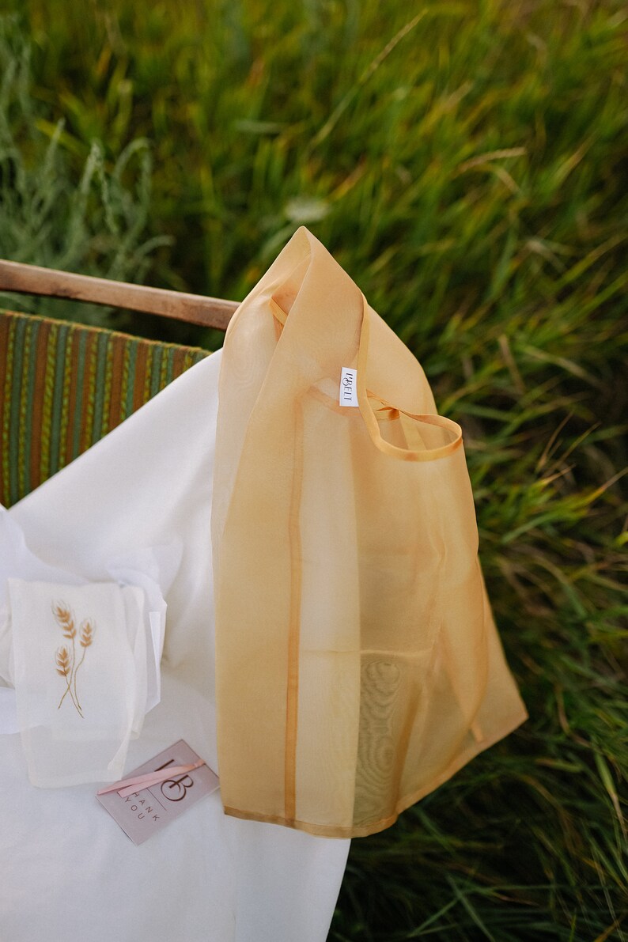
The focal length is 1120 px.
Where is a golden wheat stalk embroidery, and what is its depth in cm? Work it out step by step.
Location: (69, 652)
Endpoints: (69, 606), (81, 716)
Apparent size = √((81 - 69)² + (716 - 606)²) = 111 px
Actual size ≈ 10.0 cm
Depth = focal length × actual size / apparent size = 1120 × 10.0 / 111 = 100.9 cm
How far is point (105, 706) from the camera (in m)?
0.96
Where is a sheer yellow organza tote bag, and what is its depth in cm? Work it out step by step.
Location: (344, 567)
Endpoints: (301, 228), (367, 831)
Apparent size = √((367 - 301)² + (831 - 228)²) = 607 px
Actual size ≈ 50.7 cm
Depth = focal length × actual size / apparent size = 1120 × 50.7 / 607 = 93.5 cm
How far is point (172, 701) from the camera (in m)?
1.03
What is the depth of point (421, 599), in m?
0.93
